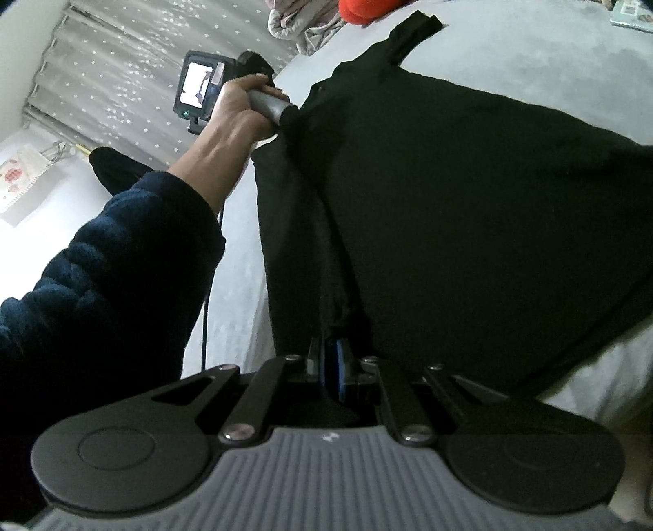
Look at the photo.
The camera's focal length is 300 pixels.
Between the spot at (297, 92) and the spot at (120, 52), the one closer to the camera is the spot at (297, 92).
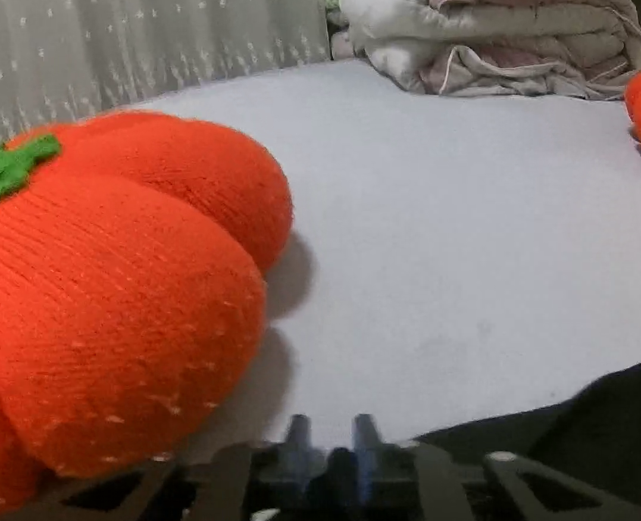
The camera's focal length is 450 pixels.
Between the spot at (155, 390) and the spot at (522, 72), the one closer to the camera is the spot at (155, 390).
